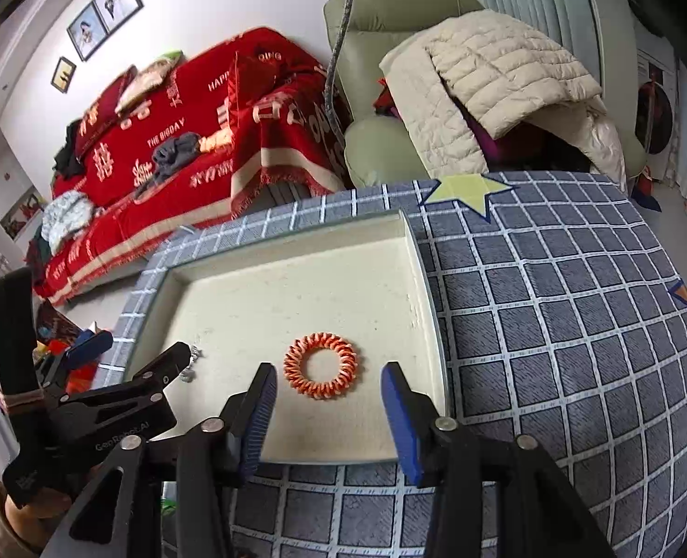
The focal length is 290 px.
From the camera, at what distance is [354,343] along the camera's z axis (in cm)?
21.8

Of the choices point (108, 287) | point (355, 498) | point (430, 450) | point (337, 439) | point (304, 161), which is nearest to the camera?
point (430, 450)

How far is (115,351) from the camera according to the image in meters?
0.286

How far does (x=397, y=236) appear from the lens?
0.282 m

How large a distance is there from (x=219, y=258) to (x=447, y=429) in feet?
0.967

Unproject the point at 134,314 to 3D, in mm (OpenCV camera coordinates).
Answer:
(-297, 45, 327)

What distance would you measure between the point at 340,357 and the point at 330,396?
30mm

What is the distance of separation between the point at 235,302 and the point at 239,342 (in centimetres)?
5.3

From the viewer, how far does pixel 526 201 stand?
0.276 m

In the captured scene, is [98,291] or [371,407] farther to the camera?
[98,291]

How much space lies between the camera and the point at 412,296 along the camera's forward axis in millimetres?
233

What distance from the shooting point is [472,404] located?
0.164 metres

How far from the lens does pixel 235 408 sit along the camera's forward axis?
0.083 m

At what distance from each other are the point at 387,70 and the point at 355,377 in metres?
0.751

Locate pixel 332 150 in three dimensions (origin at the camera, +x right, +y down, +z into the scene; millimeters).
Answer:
(-33, -431, 891)

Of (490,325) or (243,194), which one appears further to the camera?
(243,194)

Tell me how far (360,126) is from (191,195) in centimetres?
66.9

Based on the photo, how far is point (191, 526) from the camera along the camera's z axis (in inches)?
1.39

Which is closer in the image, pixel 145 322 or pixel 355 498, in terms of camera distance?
pixel 355 498

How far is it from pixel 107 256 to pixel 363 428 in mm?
1577

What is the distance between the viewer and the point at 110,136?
122.6 centimetres

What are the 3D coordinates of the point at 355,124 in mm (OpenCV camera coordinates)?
(37, -426, 704)

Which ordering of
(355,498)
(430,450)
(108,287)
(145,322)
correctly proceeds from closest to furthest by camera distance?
1. (430,450)
2. (355,498)
3. (145,322)
4. (108,287)
